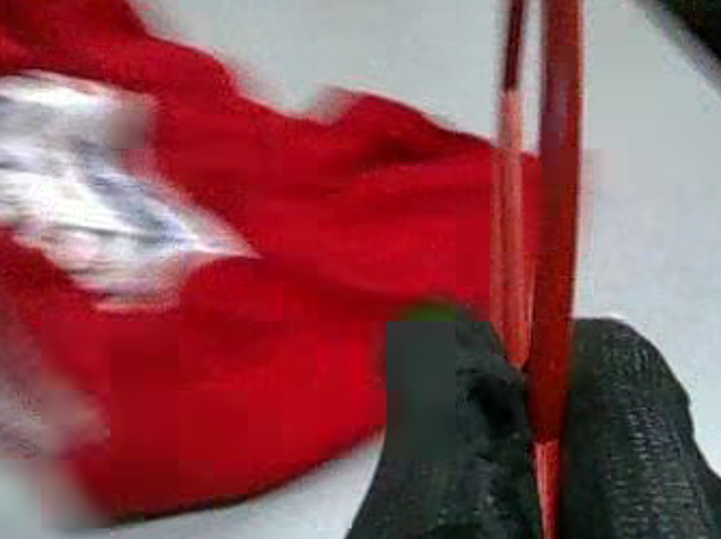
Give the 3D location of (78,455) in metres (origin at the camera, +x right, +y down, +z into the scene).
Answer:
(-0.078, 0.052, 0.254)

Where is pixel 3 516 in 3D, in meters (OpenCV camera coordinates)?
(-0.096, 0.067, 0.247)

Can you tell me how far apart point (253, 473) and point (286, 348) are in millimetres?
58

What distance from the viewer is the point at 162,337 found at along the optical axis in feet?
0.987

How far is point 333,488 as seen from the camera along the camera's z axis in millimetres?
260

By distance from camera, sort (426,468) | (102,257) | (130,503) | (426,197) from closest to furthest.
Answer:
(426,468), (130,503), (102,257), (426,197)

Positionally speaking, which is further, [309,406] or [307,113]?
[307,113]

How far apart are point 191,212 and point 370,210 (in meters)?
0.079

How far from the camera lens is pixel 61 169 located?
0.388 meters

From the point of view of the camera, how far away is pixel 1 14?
19.79 inches

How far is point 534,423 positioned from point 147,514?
19.8 centimetres

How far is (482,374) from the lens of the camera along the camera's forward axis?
2.92 inches

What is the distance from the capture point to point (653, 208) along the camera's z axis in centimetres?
43.5

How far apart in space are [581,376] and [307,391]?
21.4 cm

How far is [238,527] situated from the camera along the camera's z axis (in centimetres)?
24.7

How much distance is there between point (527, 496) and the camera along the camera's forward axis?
0.065 metres

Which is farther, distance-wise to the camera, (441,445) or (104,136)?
(104,136)

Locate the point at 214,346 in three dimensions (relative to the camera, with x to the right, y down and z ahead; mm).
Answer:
(-49, 26, 301)

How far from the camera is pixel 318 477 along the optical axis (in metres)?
0.263

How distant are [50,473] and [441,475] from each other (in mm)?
219

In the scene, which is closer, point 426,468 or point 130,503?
point 426,468

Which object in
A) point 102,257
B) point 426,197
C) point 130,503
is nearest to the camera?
point 130,503
